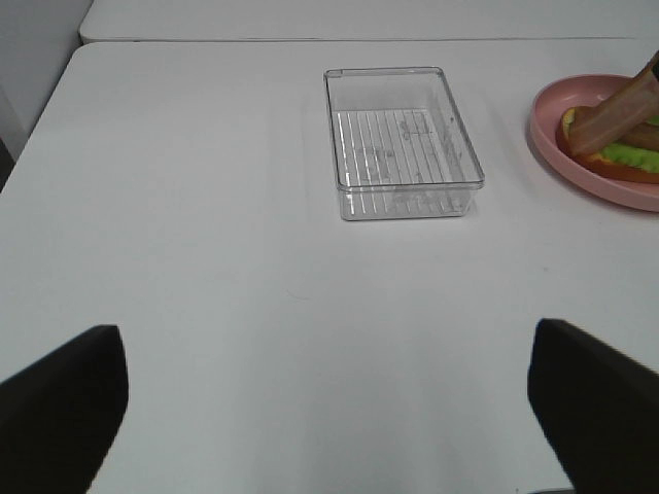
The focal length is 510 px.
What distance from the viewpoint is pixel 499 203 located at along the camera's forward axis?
19.77 inches

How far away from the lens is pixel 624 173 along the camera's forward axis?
1.656ft

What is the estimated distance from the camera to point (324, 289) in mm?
429

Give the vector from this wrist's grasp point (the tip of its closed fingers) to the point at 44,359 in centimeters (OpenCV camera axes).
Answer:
(-5.4, -0.6, -2.2)

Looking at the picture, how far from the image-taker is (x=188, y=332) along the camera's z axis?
0.398 meters

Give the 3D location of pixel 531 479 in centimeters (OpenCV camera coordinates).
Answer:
(13.2, 16.5, 33.3)

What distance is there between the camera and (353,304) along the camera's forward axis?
419 mm

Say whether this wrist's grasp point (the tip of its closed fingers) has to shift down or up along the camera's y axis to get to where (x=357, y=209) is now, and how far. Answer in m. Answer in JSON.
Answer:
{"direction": "up", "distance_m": 0.046}

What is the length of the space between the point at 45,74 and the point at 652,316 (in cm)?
66.9

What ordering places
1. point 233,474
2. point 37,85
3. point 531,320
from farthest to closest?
point 37,85
point 531,320
point 233,474

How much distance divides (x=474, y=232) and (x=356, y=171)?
0.440ft

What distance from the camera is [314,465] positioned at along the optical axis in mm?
335

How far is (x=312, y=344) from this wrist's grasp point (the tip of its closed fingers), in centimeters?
28.0

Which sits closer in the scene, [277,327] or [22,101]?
[277,327]

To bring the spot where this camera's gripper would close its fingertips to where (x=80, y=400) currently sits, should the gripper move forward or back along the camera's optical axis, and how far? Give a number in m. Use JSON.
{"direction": "back", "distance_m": 0.021}

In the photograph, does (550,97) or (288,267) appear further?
(550,97)

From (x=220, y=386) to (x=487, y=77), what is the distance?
0.497 m

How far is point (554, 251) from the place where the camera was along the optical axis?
46.1 centimetres

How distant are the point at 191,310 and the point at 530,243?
30.6cm

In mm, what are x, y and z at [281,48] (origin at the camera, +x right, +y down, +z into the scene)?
(-62, -235, 682)

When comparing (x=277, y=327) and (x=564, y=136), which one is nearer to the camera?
(x=277, y=327)

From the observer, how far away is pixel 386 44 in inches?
27.44

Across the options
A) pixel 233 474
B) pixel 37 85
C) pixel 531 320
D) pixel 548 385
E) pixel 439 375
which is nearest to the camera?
pixel 548 385

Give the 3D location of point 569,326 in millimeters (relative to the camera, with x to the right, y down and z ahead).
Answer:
(54, 23, 113)

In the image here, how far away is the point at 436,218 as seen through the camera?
0.487m

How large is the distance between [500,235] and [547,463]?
0.201 meters

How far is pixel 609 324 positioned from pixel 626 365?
14.36 inches
